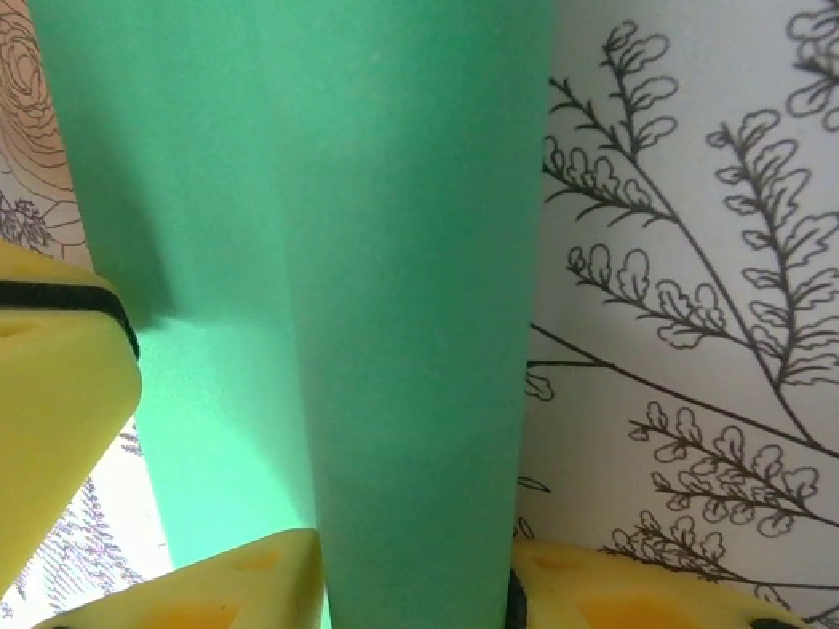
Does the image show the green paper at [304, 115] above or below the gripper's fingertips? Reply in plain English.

The green paper at [304, 115] appears above the gripper's fingertips in the image.

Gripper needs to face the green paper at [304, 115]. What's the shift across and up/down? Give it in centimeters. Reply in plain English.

Jog 1.0 cm left and 6.4 cm up.

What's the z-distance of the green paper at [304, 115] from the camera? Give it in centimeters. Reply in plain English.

It's roughly 5.5 cm from the lens.

